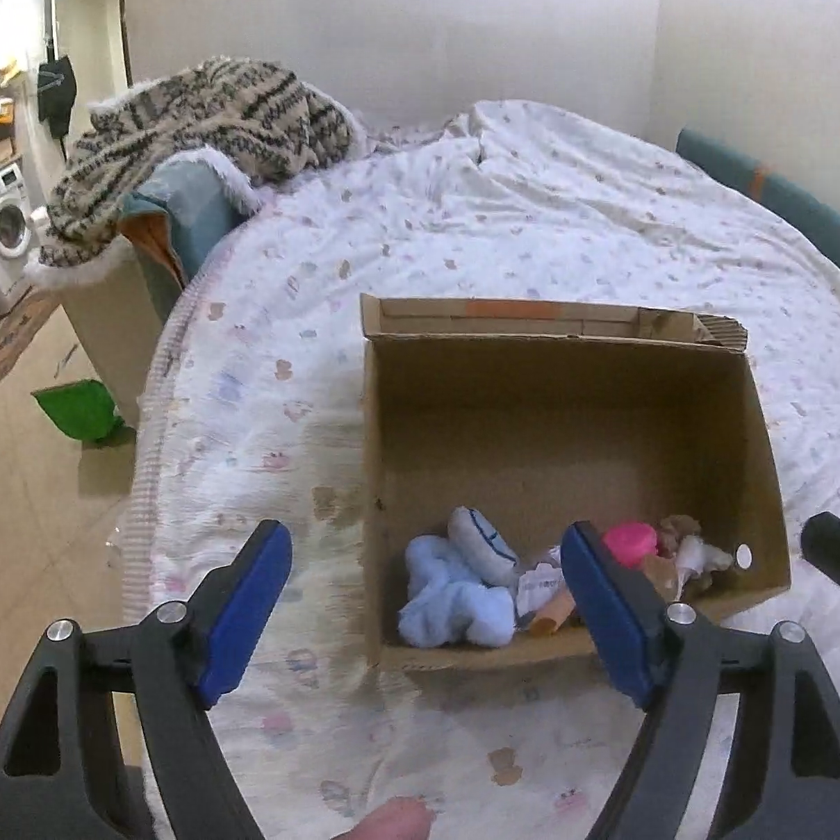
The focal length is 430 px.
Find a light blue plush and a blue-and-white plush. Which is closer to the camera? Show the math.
Light blue plush: pixel (456, 597), depth ~ 22.8 cm
Blue-and-white plush: pixel (484, 542), depth ~ 26.3 cm
Depths: 22.8 < 26.3
Answer: light blue plush
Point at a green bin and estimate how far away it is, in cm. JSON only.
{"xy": [78, 410], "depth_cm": 83.6}
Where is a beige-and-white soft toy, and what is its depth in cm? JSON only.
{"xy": [693, 552], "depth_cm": 26.2}
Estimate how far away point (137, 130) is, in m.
0.71
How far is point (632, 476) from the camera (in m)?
0.33
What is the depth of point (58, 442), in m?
0.96
